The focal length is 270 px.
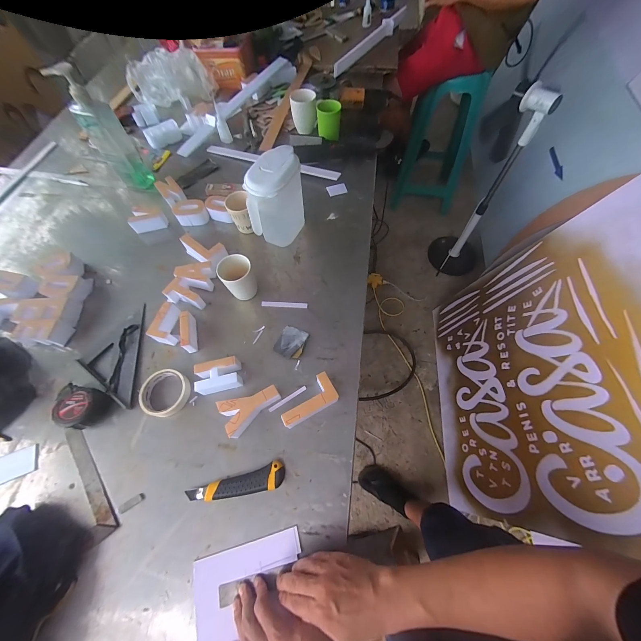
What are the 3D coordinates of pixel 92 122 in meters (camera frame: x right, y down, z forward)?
(-0.575, -0.500, 0.684)

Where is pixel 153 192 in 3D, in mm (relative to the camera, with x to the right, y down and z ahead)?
(-525, -401, 849)

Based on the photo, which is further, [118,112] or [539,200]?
[539,200]

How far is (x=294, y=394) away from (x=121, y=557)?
386mm

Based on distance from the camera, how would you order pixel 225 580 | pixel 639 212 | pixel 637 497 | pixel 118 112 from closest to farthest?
pixel 225 580 → pixel 637 497 → pixel 639 212 → pixel 118 112

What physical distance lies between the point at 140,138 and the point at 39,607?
1.29 metres

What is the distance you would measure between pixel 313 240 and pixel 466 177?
54.40 inches

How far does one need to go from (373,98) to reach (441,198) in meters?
0.99

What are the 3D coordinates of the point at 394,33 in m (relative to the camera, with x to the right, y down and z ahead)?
(0.338, -1.306, 1.232)

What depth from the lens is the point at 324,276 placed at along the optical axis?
0.67m

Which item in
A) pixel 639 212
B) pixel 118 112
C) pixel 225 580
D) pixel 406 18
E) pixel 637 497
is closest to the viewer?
pixel 225 580

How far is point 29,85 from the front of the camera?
147.1 centimetres

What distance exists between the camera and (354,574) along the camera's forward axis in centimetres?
36.2

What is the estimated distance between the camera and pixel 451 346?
1.24 metres

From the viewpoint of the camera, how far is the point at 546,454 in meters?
0.79

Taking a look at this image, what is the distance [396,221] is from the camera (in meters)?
1.72

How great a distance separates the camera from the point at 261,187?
21.98 inches

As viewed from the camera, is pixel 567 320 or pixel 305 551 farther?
pixel 567 320

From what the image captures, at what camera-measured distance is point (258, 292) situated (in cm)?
65.5

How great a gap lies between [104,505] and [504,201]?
192.7 centimetres

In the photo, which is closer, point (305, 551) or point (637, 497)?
point (305, 551)

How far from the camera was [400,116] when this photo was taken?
1528 millimetres

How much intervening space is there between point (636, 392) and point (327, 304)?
75.2cm
